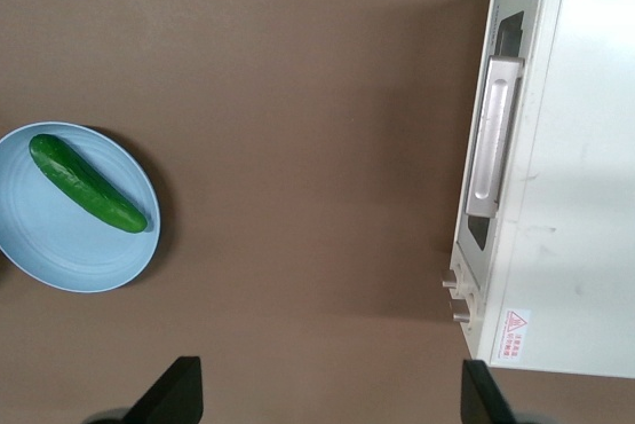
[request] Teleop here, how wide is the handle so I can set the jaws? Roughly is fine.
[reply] 1 inch.
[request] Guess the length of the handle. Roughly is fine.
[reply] 5 inches.
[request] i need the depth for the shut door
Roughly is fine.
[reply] 16 inches.
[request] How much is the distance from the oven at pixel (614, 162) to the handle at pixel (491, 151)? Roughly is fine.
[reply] 4 inches.
